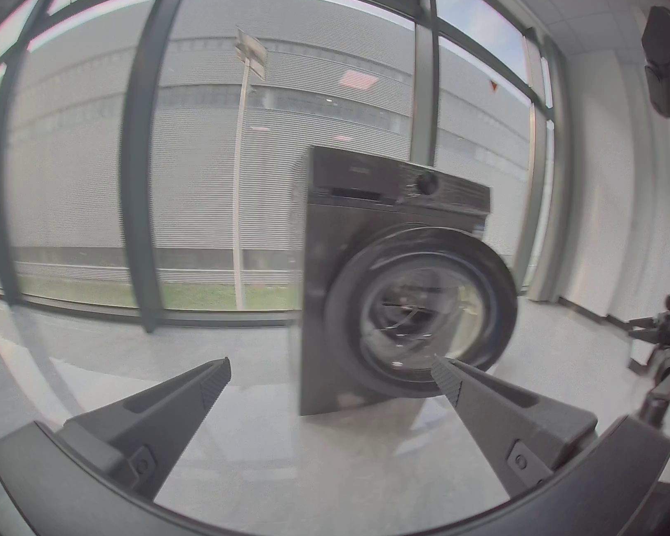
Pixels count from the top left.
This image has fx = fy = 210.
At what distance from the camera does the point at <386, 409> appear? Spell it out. Seventy-three centimetres.
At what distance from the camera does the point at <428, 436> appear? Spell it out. Sixty-one centimetres.
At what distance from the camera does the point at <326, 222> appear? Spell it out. Forty-four centimetres.
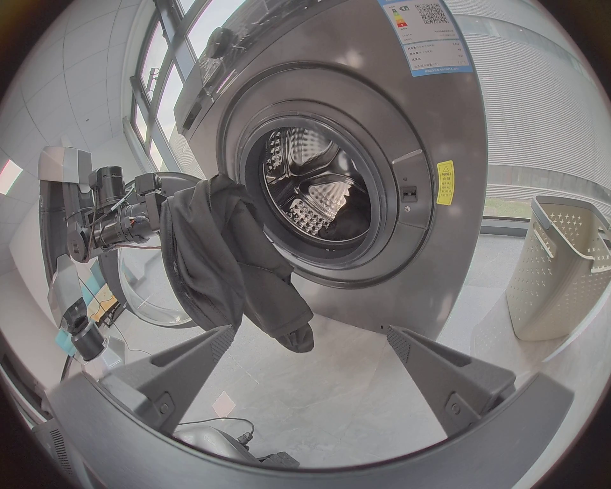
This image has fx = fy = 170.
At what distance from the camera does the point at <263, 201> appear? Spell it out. Forty-one centimetres.
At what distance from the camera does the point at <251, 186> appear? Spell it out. Thirty-six centimetres.
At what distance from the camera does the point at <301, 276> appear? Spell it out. Forty-eight centimetres.
